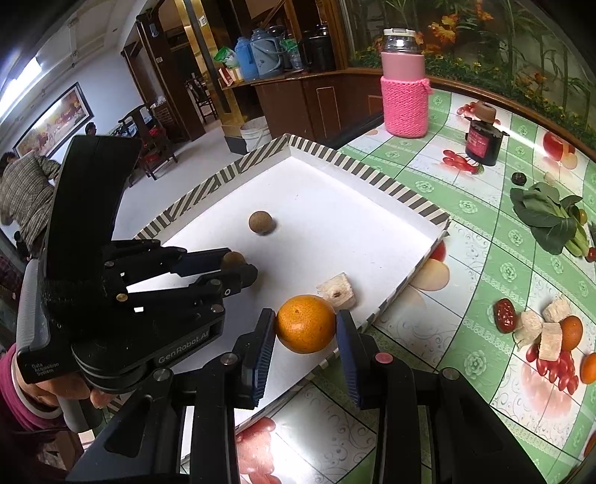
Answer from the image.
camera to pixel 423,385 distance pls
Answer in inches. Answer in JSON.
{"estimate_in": 2.5}
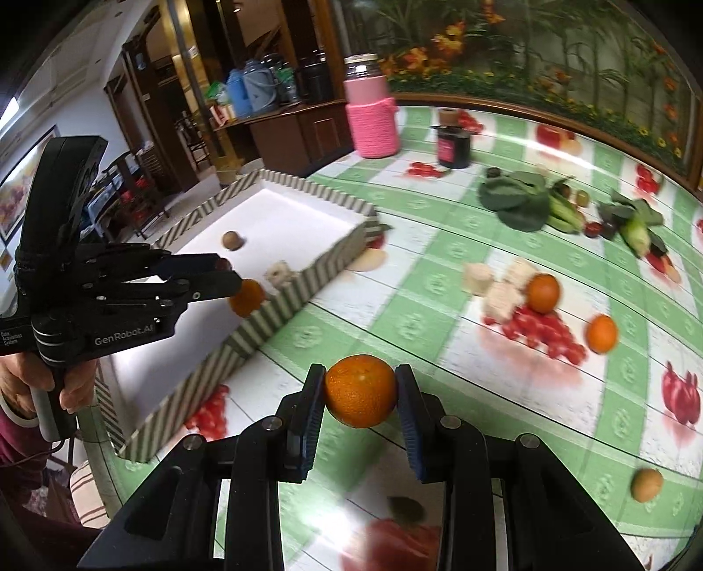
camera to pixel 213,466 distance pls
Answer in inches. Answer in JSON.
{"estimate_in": 2.4}
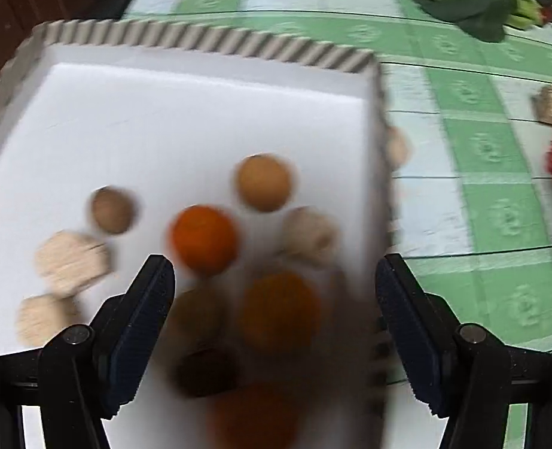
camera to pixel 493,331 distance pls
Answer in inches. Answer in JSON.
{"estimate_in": 6.2}
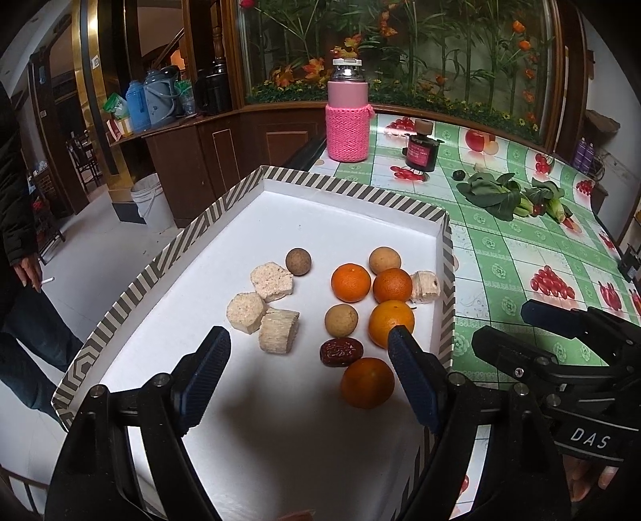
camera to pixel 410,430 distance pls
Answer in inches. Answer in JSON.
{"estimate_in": 4.7}
